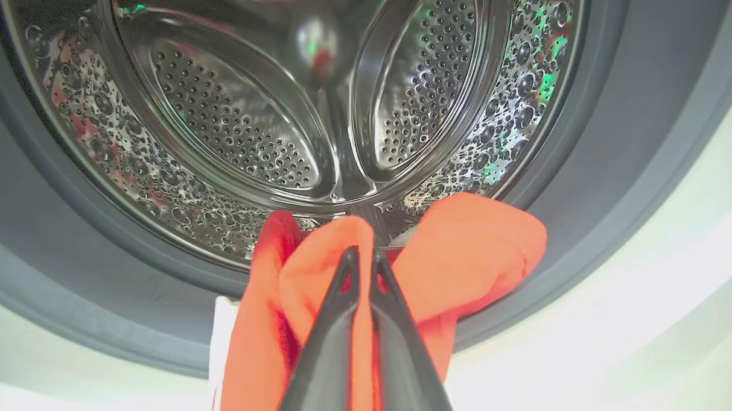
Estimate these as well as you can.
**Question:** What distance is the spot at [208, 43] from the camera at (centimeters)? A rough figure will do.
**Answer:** 36 cm

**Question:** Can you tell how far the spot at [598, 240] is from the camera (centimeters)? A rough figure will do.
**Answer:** 14 cm

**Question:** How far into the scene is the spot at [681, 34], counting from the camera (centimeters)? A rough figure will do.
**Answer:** 10 cm

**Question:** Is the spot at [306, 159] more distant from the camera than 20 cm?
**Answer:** Yes

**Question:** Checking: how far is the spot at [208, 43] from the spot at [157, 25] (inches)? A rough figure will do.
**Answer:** 2 in

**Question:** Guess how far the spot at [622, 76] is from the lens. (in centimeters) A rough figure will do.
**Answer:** 12 cm

